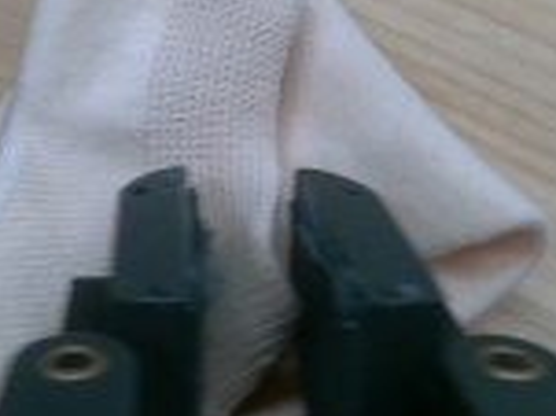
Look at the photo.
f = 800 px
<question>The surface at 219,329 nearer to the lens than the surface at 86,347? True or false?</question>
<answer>False</answer>
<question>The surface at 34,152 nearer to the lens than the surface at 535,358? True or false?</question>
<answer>False</answer>
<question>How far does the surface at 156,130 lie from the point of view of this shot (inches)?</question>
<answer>3.8 inches</answer>
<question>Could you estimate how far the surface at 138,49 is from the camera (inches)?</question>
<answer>3.8 inches</answer>
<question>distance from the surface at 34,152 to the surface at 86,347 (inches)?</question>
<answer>1.6 inches</answer>
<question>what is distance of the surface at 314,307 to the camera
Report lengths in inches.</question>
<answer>3.2 inches</answer>
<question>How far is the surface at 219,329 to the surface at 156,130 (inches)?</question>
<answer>1.0 inches</answer>
